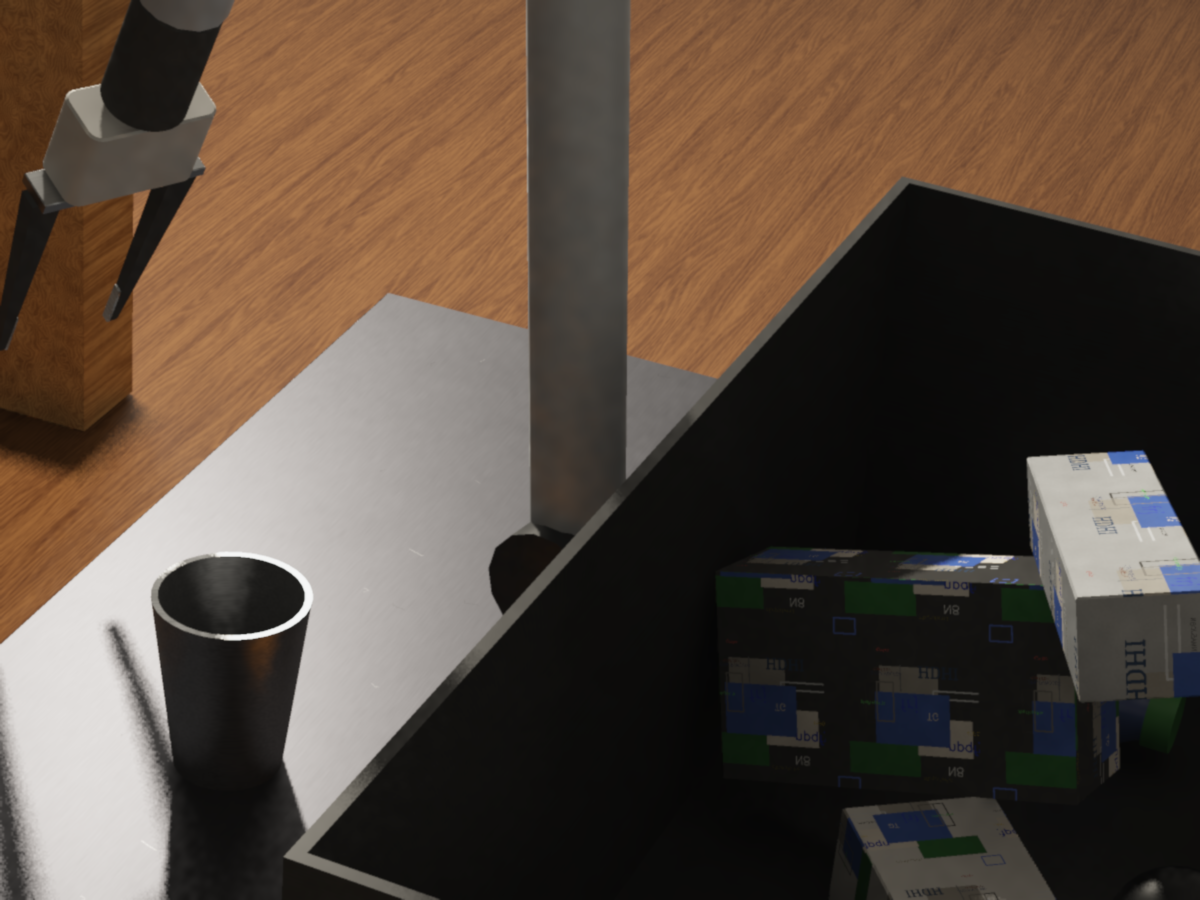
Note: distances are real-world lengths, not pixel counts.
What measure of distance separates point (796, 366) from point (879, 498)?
19.8 centimetres

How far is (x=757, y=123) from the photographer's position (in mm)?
3701

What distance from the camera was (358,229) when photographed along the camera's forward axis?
333.2 cm

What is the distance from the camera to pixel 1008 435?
1.40 m

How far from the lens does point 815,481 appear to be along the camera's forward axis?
135.5 cm

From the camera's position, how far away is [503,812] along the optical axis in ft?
3.46

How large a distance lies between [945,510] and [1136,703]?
0.16 meters

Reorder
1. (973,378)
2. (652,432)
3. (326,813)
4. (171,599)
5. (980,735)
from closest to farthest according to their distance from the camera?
(326,813) → (980,735) → (171,599) → (973,378) → (652,432)

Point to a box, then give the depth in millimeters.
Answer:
(1116, 575), 1039 millimeters

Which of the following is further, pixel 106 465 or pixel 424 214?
pixel 424 214

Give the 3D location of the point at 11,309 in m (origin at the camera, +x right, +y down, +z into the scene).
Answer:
(-0.279, -0.067, 1.373)

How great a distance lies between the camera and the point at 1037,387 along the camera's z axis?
1.39 m

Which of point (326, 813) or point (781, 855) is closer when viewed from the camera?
point (326, 813)

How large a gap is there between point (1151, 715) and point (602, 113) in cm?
38.7

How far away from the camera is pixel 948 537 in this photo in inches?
56.77

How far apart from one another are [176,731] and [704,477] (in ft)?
0.88

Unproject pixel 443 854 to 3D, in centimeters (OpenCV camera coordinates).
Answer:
(-5.4, 14.1, 100.7)

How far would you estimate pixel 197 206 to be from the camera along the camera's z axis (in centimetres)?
334.9
